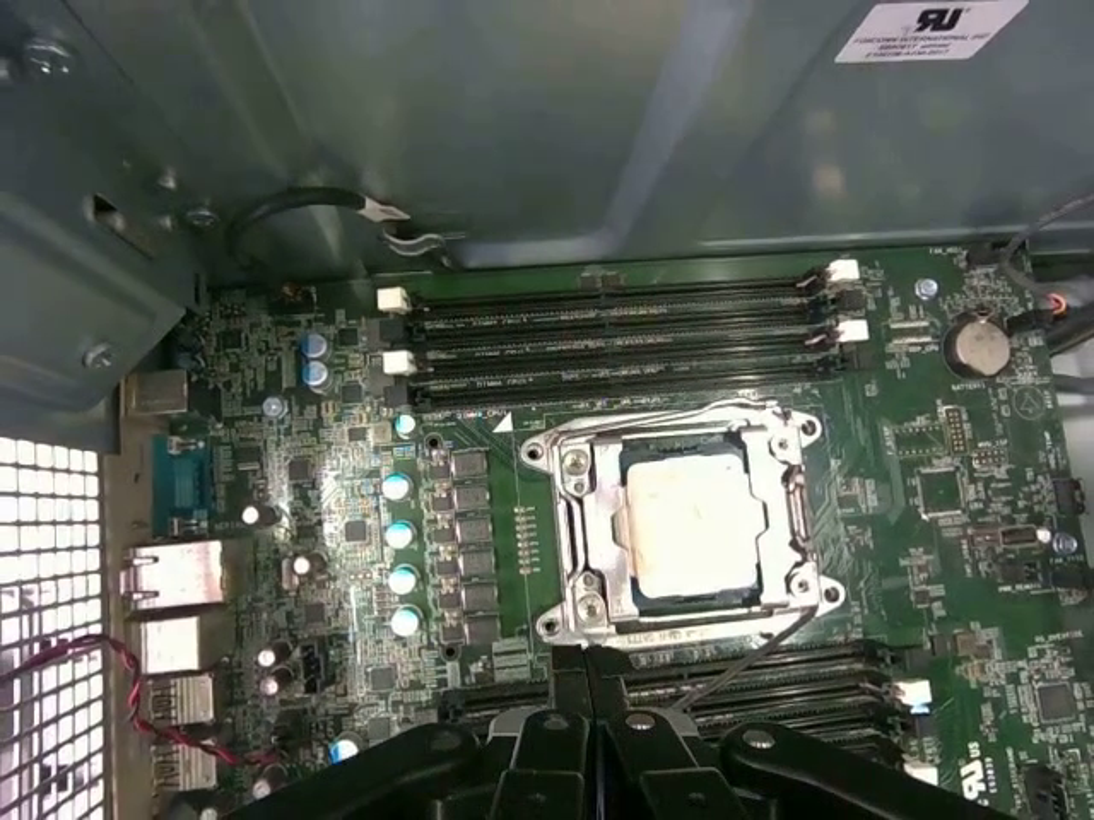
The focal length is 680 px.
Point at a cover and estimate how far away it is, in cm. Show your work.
Position in the image: (575, 547)
Edges: (673, 411), (694, 643)
Apparent size = √((694 − 673)² + (643 − 411)²) = 233 px
Physical size ≈ 7.5 cm
Depth = focal length × physical size ÷ apparent size = 680 × 7.5 ÷ 233 = 21.9 cm
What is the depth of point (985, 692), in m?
0.225
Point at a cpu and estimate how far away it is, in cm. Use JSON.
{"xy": [694, 530], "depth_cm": 21.6}
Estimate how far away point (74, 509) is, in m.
0.163
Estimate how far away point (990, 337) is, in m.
0.236
